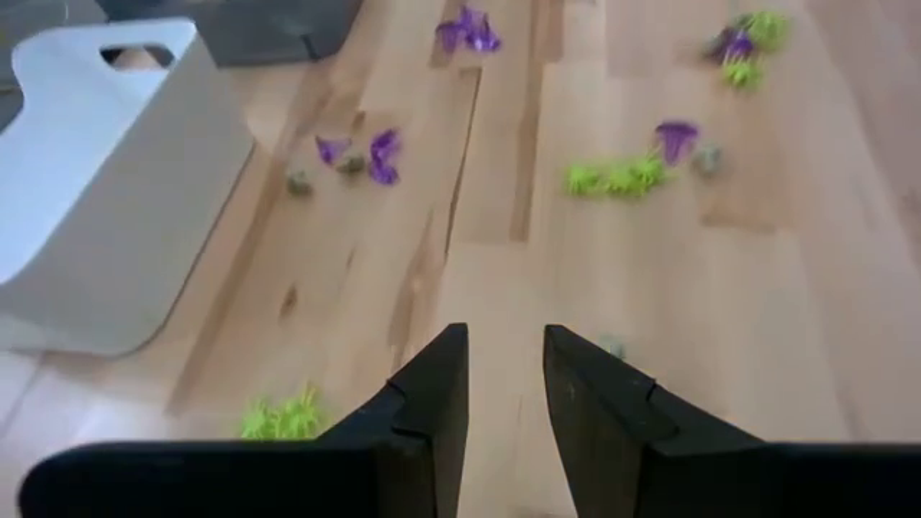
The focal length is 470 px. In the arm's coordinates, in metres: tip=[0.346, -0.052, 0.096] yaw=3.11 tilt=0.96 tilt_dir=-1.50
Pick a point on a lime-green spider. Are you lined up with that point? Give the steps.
Lime-green spider: pixel (743, 72)
Spot straight below the gripper: (524, 450)
Offset right in the picture: about 0.150 m
Offset up in the picture: about 0.215 m
Picture right, in the arm's axes = (cos(yaw), sin(yaw)) = (cos(3.11), sin(3.11)) = (-1.000, 0.032)
Picture up, in the arm's axes = (-sin(yaw), cos(yaw)) = (-0.032, -1.000)
Move = offset right * picture right + offset up * picture up = 0.150 * (-1.000, 0.032) + 0.215 * (-0.032, -1.000) = (-0.157, -0.210) m
Target = tip + move = (0.346, -0.052) + (-0.157, -0.210) = (0.189, -0.262) m
Length of the move = sqrt((-0.157)^2 + (-0.210)^2) = 0.262 m
Lined up (within 0.02 m)? 0.262 >= 0.02, so no
